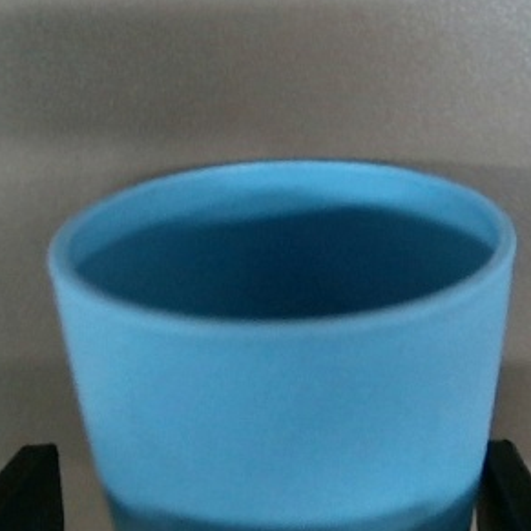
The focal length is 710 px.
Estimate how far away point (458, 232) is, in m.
0.141
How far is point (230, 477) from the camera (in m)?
0.102
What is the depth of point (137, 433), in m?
0.104
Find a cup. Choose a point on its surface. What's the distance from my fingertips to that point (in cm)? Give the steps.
Where the fingertips would meet: at (270, 455), depth ~ 16.4 cm
Cup: at (354, 433), depth ~ 10.0 cm
Forward = object depth - fingertip depth = 10.0 - 16.4 = -6.4 cm
Right of the fingertips ~ 1.6 cm
Down from the fingertips ~ -2.6 cm
Total distance = sqrt(forward**2 + right**2 + down**2) = sqrt((-6.4)**2 + 1.6**2 + (-2.6)**2) = 7.1 cm
